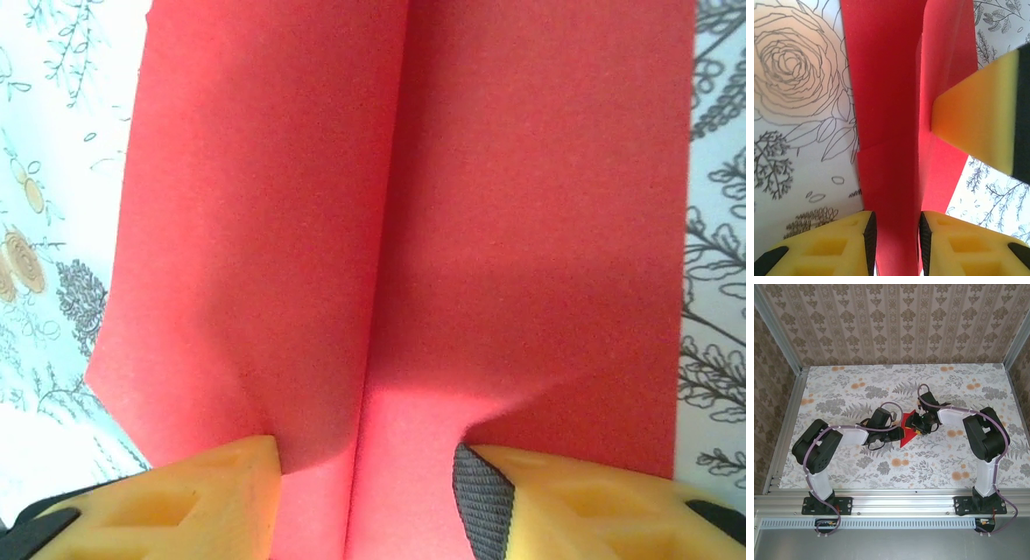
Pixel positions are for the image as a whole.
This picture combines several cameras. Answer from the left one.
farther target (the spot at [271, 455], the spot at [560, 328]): The spot at [271, 455]
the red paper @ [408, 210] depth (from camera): 69mm
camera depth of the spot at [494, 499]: 74mm
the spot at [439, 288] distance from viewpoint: 71mm
